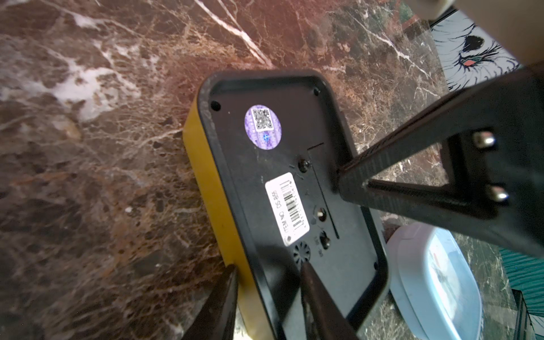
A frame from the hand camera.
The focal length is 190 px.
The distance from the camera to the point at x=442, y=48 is 55.5 centimetres.
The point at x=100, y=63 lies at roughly 9.9 centimetres from the camera.
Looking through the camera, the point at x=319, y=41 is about 21.3 centimetres away.
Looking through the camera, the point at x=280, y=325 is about 8.1 centimetres away.
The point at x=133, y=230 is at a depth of 9.3 centimetres.
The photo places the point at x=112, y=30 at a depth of 10.5 centimetres.
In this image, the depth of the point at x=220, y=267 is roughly 11.2 centimetres.
